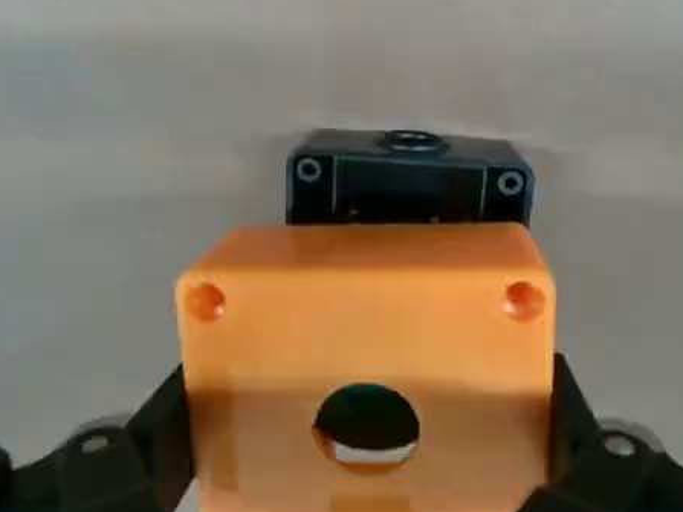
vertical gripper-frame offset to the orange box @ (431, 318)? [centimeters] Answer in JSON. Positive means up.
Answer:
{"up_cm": 2.7}
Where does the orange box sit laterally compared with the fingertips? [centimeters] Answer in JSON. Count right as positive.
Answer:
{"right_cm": 1.3}
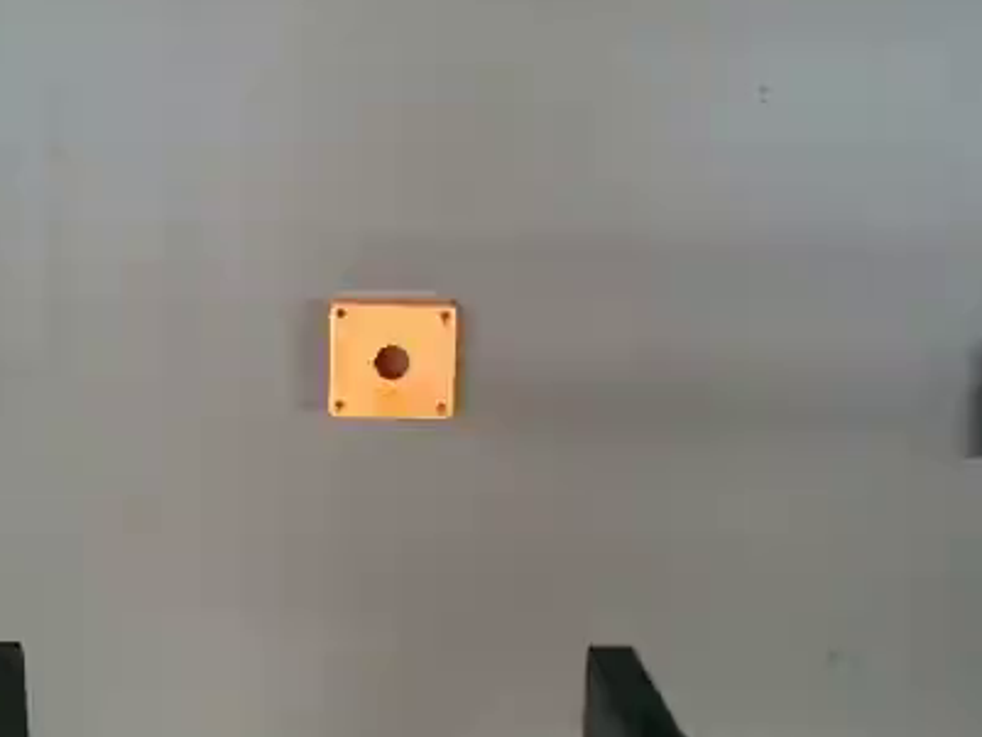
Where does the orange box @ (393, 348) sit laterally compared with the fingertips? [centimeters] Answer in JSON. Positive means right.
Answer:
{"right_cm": 2.0}
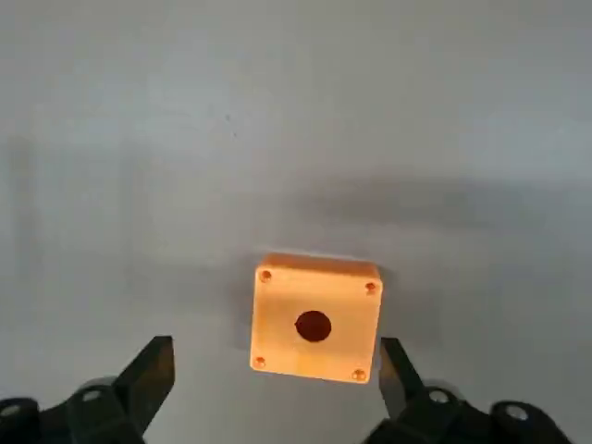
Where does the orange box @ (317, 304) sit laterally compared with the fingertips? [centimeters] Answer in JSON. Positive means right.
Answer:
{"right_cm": 1.9}
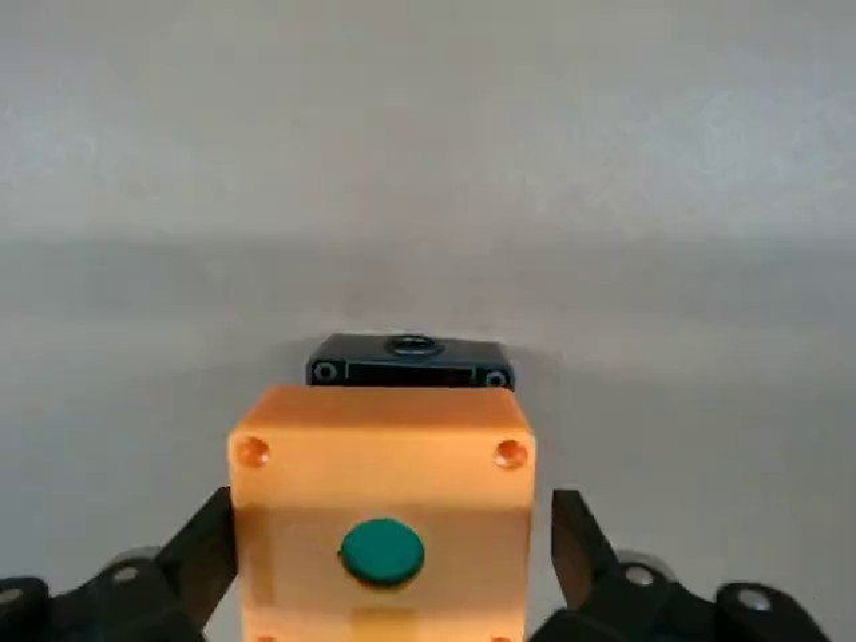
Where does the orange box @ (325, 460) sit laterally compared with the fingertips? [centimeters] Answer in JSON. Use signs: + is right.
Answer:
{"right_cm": -1.7}
